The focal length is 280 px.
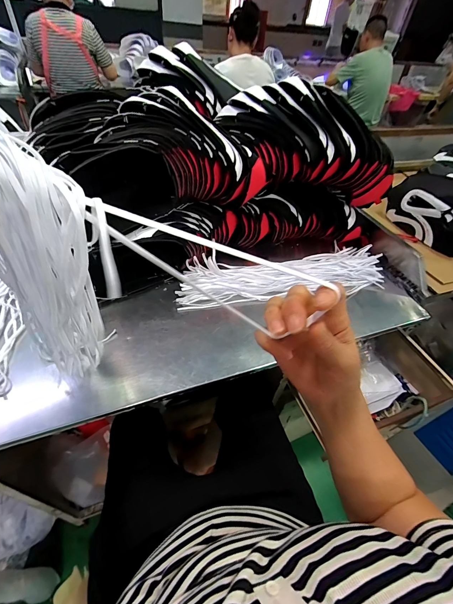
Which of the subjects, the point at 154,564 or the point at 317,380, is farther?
the point at 154,564

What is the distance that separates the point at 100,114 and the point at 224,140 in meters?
0.260

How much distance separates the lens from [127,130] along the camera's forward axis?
1.749 ft

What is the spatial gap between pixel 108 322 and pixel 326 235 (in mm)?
641

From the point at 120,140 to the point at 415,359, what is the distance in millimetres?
813

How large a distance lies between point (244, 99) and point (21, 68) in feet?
7.427

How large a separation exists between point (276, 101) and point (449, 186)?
0.610 meters

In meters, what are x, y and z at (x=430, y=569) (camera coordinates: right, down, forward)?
(0.154, 0.203, 0.213)

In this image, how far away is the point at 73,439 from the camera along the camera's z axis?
84.0 centimetres

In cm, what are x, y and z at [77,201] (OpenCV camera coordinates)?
(-12.5, -8.4, 23.7)

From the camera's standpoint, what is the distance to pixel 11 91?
70.21 inches

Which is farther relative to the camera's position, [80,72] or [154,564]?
[80,72]

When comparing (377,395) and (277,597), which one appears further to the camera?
(377,395)

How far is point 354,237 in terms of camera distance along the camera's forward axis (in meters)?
0.841

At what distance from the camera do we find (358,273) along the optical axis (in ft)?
2.426

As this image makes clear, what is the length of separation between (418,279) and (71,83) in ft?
7.469

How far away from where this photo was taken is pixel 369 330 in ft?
2.108

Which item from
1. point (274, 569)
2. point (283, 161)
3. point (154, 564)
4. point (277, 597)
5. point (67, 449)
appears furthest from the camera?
point (67, 449)

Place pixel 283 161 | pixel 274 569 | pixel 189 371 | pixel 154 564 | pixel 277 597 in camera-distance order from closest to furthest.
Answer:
1. pixel 277 597
2. pixel 274 569
3. pixel 154 564
4. pixel 189 371
5. pixel 283 161

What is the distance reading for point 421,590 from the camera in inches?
7.97

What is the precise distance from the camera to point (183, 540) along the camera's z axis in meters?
0.377

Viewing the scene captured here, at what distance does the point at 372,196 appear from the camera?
0.762 m

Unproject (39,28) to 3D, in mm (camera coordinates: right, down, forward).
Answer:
(-1097, -1599, 1667)
